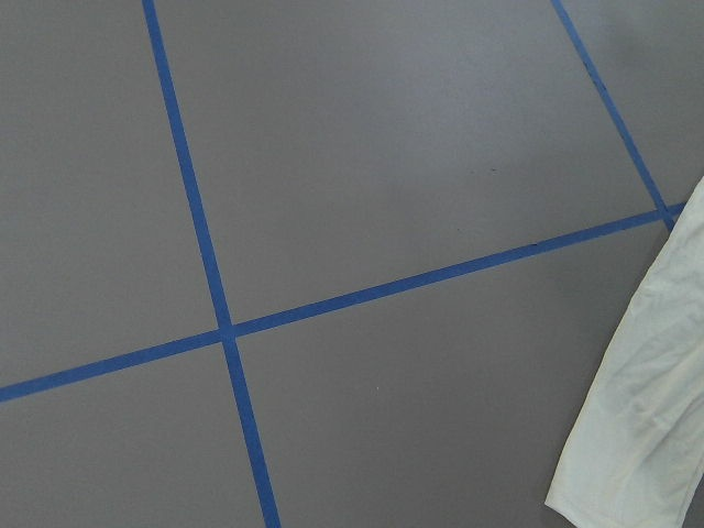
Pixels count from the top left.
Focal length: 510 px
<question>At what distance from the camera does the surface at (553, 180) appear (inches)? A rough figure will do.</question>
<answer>18</answer>
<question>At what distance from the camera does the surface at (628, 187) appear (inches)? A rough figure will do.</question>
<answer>18</answer>
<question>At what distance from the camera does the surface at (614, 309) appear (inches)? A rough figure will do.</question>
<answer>17</answer>
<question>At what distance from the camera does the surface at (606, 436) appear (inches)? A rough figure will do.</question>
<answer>15</answer>
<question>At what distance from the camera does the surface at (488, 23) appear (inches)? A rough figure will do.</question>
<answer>20</answer>
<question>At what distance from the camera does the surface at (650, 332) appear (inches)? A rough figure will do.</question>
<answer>17</answer>
